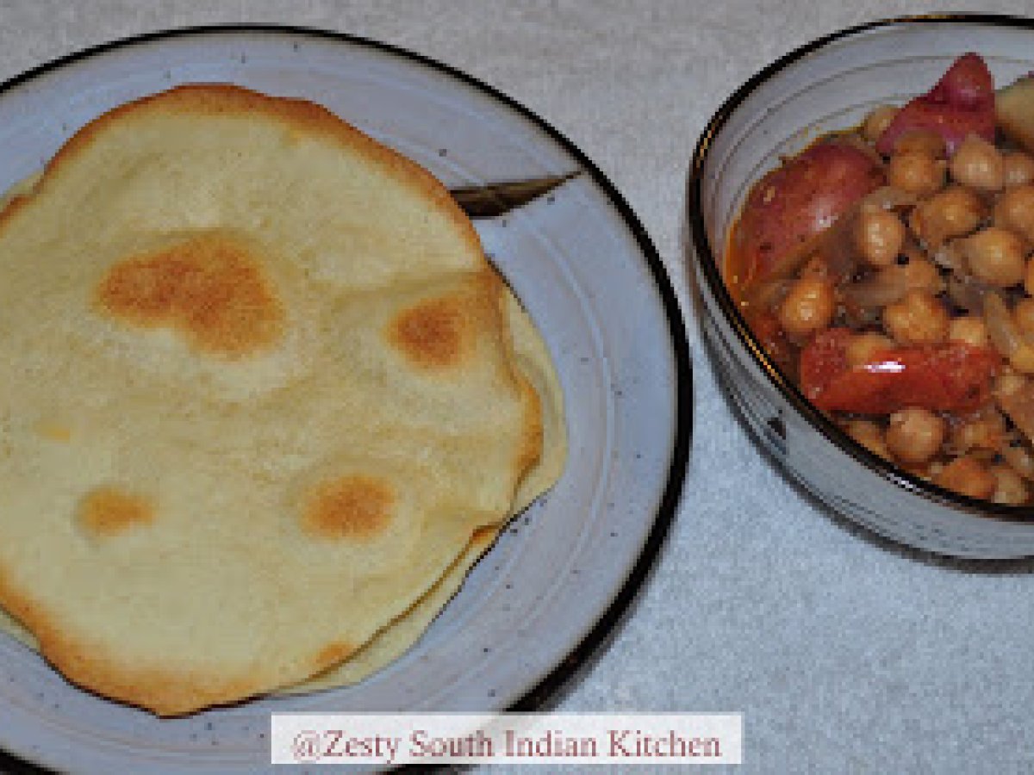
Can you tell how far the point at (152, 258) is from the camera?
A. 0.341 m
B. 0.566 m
B.
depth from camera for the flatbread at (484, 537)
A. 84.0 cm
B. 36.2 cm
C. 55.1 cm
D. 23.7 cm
C.
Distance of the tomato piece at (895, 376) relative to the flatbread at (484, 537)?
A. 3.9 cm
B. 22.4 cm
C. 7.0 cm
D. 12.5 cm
D.
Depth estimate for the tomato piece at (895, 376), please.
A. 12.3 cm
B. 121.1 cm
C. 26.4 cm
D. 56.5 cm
D.
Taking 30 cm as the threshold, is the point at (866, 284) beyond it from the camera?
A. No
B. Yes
B.
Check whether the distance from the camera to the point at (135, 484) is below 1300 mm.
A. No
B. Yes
B.
